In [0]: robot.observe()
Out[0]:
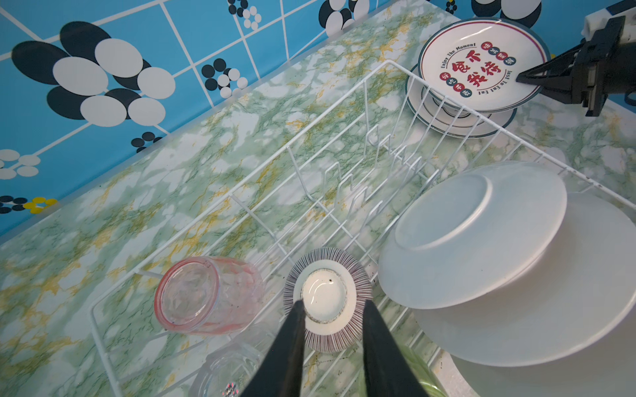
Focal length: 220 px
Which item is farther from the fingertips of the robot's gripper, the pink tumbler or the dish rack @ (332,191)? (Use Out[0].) the dish rack
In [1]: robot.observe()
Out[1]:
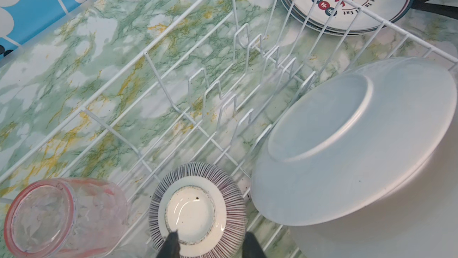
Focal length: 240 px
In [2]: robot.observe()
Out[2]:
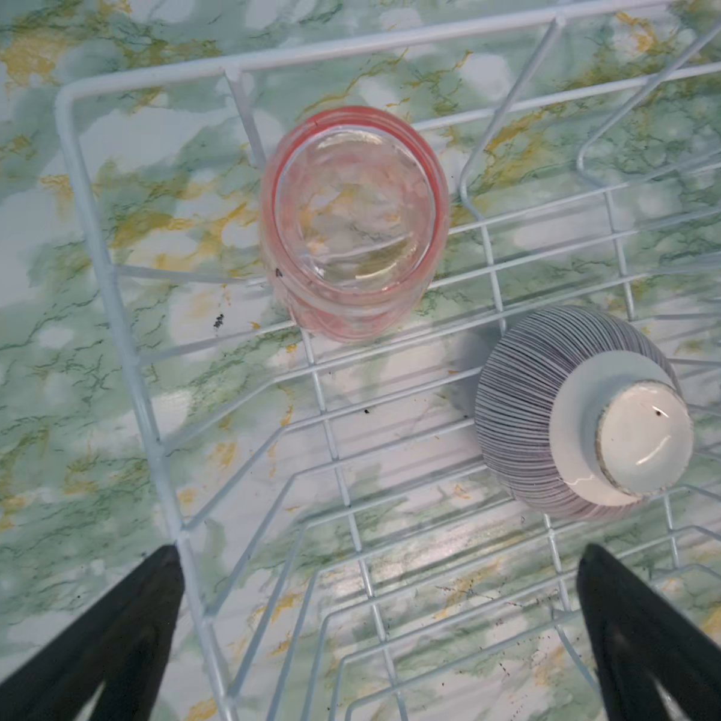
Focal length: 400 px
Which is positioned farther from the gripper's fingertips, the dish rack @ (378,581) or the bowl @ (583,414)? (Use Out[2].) the dish rack
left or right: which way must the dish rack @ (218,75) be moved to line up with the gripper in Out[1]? left
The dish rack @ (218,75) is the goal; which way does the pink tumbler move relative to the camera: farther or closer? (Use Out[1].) farther
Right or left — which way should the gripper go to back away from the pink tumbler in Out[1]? right
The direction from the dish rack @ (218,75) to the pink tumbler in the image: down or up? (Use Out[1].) down
